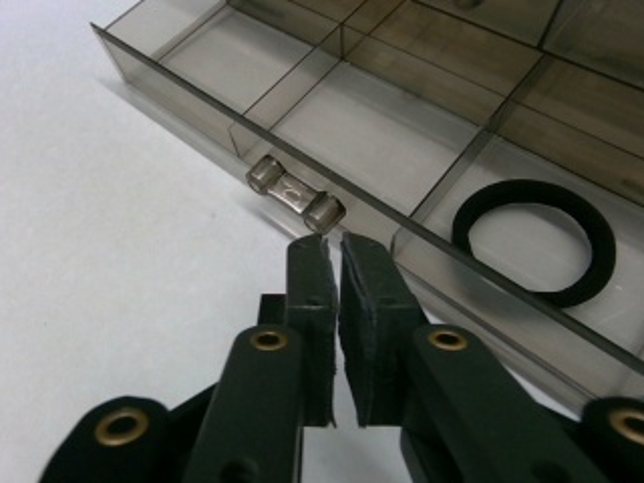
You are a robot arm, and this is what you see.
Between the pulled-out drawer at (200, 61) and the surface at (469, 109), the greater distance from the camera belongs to the pulled-out drawer at (200, 61).
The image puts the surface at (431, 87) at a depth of 17 cm.
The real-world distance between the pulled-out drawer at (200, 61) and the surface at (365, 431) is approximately 17 cm.
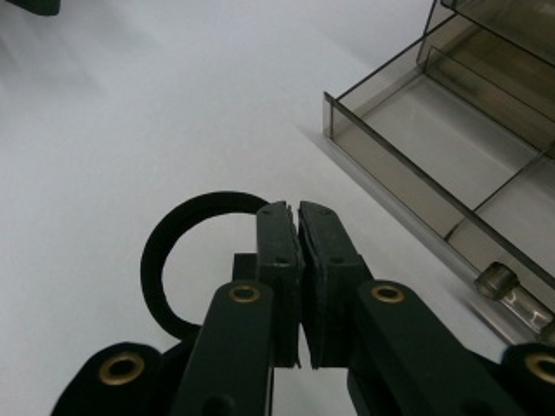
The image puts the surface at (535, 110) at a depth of 17 cm.
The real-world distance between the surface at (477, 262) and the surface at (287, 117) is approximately 11 cm.
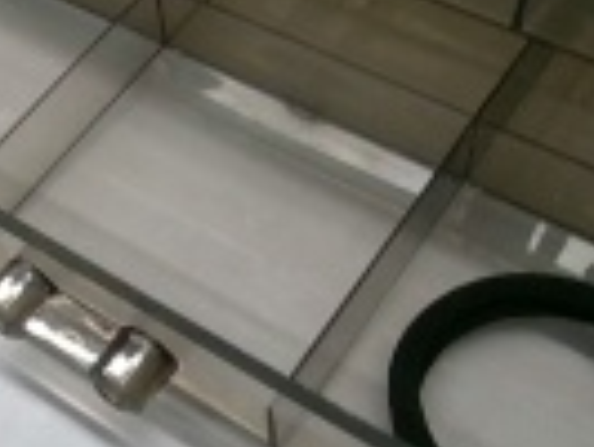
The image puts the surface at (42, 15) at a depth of 23 cm.
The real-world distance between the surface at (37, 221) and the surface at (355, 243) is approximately 6 cm.
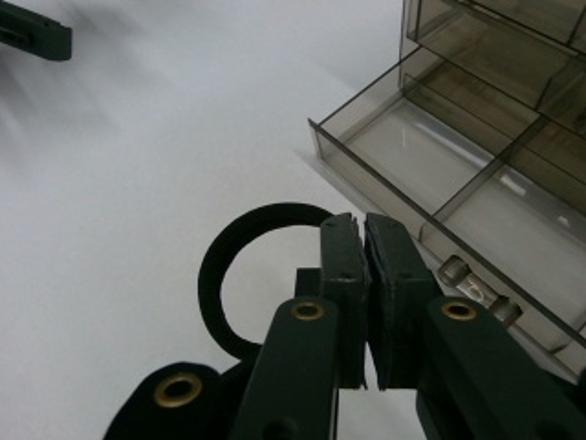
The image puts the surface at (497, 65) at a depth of 17 cm.
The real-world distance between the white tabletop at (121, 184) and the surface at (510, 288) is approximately 21 cm.
